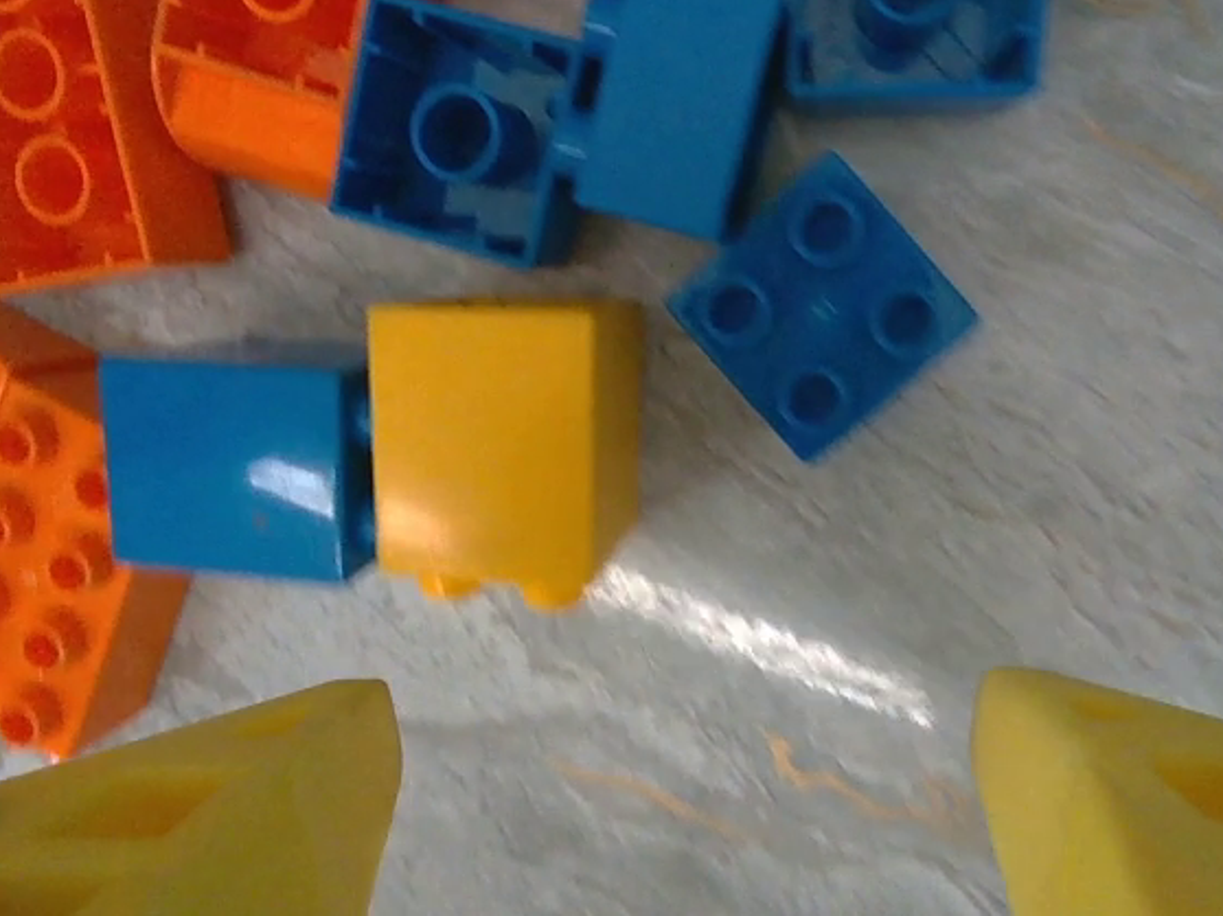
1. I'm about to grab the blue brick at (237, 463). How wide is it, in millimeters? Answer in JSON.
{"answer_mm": 40}
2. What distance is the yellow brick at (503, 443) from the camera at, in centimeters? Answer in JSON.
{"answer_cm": 11.5}
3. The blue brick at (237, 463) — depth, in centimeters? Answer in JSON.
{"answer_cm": 12.2}
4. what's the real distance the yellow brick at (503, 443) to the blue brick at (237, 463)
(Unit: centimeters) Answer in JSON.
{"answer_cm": 4.0}
